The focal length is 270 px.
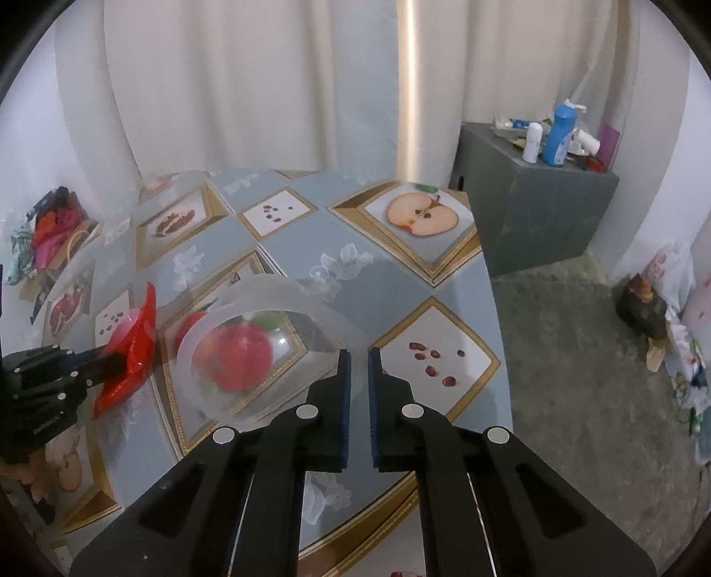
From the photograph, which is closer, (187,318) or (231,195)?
(187,318)

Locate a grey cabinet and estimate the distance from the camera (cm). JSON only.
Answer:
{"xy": [529, 204], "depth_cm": 60.1}

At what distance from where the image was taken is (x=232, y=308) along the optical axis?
0.144m

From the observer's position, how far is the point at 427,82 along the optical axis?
0.589 meters

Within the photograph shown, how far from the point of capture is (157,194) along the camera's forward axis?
26.4cm

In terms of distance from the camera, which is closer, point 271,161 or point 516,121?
point 516,121

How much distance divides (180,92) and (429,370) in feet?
3.693

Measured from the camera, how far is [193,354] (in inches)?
4.99

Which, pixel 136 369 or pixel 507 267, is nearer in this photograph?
pixel 136 369

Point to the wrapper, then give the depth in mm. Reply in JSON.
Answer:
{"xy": [133, 346], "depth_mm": 122}

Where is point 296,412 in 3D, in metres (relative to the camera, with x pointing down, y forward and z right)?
(0.037, 0.076, -0.020)

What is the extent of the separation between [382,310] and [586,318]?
2.969ft

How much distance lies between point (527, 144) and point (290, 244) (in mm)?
635

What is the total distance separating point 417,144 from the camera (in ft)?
2.436

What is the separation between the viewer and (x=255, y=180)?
0.819 ft

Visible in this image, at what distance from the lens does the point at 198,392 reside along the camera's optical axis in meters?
0.114

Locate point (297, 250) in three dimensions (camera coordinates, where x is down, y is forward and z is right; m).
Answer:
(-0.028, 0.177, -0.043)

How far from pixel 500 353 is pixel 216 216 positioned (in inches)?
9.40

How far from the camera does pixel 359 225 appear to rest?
193 mm
